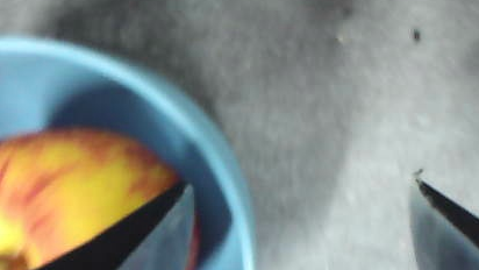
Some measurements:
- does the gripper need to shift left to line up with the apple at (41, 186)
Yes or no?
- Yes.
